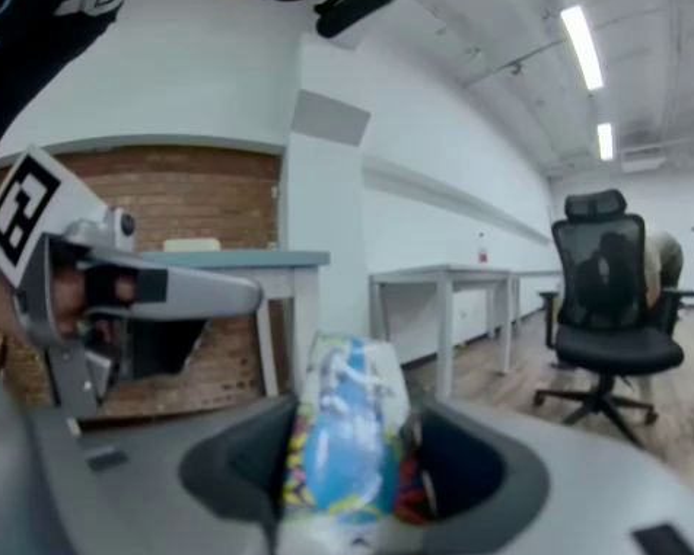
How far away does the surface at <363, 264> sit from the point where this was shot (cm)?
That's 115.6 centimeters.

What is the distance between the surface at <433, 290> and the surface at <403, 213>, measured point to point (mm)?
The distance is about 671 millimeters.

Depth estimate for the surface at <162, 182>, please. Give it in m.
0.859 meters, roughly.

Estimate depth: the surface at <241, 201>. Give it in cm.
105.2 centimeters, roughly.

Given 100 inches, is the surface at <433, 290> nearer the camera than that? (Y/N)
Y

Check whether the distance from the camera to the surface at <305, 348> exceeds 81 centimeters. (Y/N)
N

